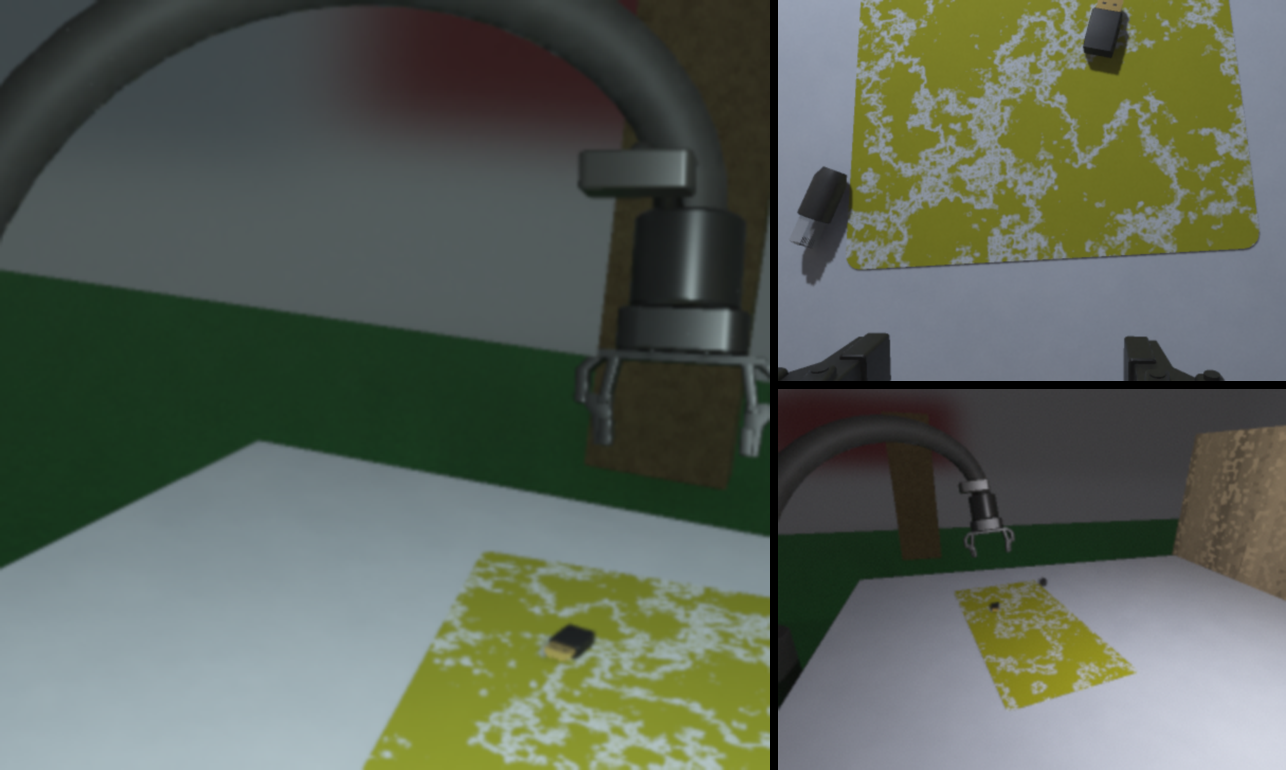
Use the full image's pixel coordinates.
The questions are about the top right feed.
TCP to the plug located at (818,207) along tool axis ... 86 millimetres
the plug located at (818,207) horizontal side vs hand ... left
